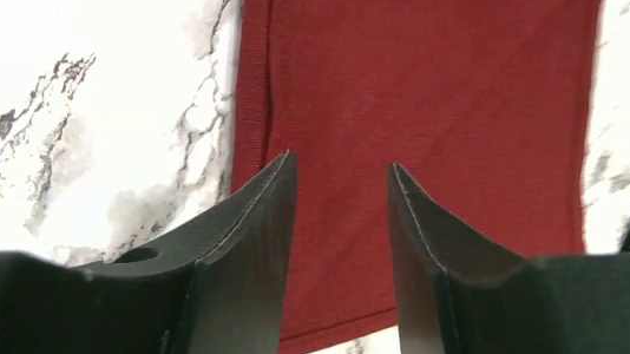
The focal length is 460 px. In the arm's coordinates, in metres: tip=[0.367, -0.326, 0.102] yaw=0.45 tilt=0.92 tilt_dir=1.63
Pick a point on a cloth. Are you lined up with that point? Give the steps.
Cloth: at (419, 17)
Going straight down, the gripper lands at: (271, 149)
Error right in the image ≈ 0.083 m
Error up in the image ≈ 0.068 m
Image right, in the arm's axes = (cos(yaw), sin(yaw)) = (cos(0.45), sin(0.45)) = (0.900, 0.435)
Image up, in the arm's axes = (-sin(yaw), cos(yaw)) = (-0.435, 0.900)
Move = error right · image right + error up · image up = 0.083 · (0.900, 0.435) + 0.068 · (-0.435, 0.900) = (0.045, 0.097) m
New position = tip + move = (0.367, -0.326) + (0.045, 0.097) = (0.412, -0.229) m
Distance to move = √(0.045² + 0.097²) = 0.107 m
Lined up (within 0.02 m)? 0.107 ≥ 0.02, so no
